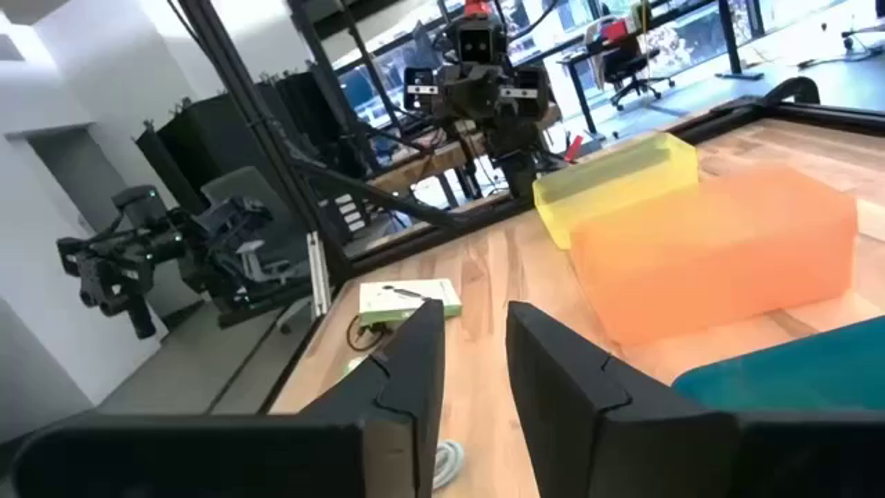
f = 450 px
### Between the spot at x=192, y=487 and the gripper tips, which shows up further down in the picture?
the spot at x=192, y=487

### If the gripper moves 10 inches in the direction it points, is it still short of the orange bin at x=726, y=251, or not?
no

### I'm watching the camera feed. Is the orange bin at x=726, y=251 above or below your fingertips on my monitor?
above

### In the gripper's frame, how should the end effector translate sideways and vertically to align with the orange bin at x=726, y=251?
7.3 inches to the right, 2.1 inches down

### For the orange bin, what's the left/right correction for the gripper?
7.3 inches to the right

